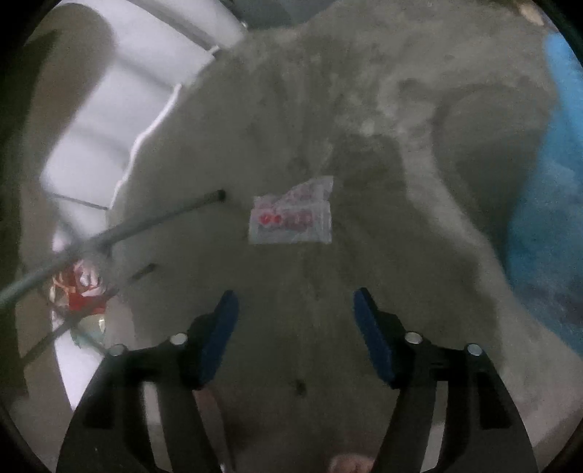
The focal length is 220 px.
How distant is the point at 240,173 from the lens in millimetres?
388

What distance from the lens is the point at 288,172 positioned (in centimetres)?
33.4

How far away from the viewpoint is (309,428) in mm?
243

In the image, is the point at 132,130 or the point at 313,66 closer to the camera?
the point at 313,66

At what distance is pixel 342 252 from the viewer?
0.894 ft

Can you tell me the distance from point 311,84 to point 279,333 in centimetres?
42.3

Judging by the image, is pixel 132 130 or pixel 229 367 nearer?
pixel 229 367

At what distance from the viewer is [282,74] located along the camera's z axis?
38.1 cm

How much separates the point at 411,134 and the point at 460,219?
0.418 ft

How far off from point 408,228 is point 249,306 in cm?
25.1

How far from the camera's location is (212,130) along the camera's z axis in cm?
46.9

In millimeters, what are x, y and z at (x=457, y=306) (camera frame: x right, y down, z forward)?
(172, 68, 186)

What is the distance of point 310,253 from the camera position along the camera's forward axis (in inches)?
11.66

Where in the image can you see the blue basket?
(550, 200)

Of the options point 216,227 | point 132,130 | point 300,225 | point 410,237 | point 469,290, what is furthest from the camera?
point 132,130

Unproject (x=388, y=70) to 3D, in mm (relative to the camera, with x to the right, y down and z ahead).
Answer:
(151, -281, 264)

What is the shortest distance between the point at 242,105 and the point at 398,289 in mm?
477

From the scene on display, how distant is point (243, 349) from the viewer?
1.064ft
